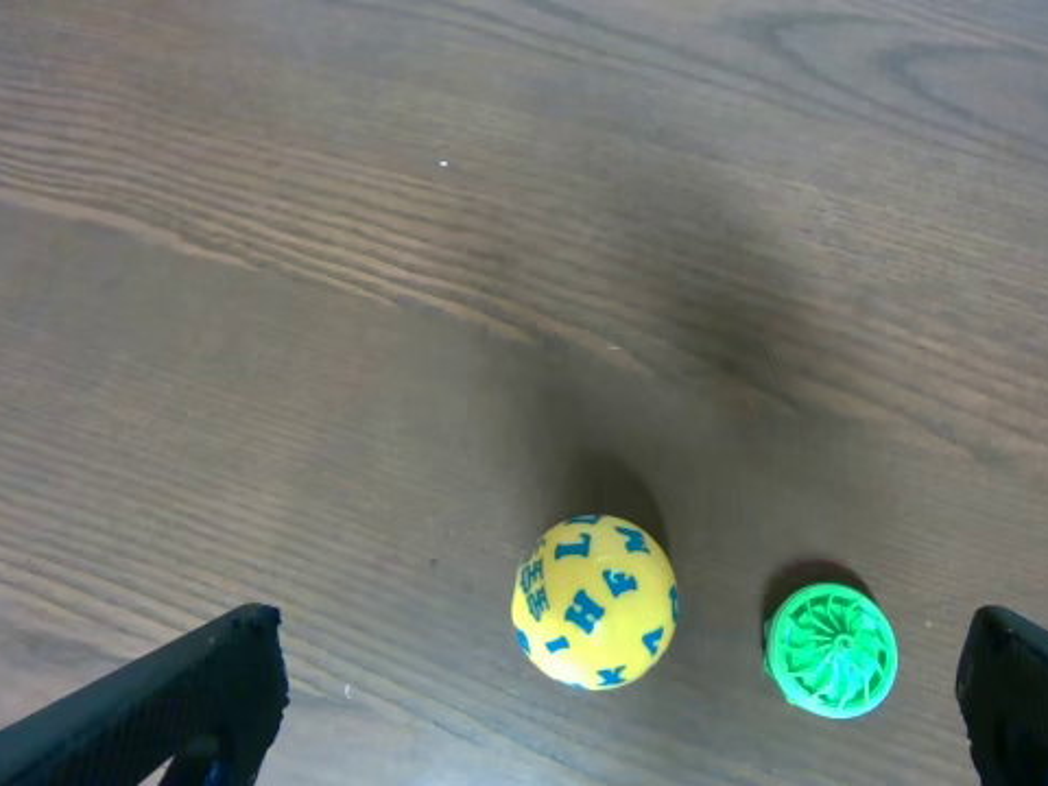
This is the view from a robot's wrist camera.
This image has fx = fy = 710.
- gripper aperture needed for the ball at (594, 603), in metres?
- Best guess: 0.061 metres.
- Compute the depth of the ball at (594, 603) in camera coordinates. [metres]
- Maybe 0.251 metres.
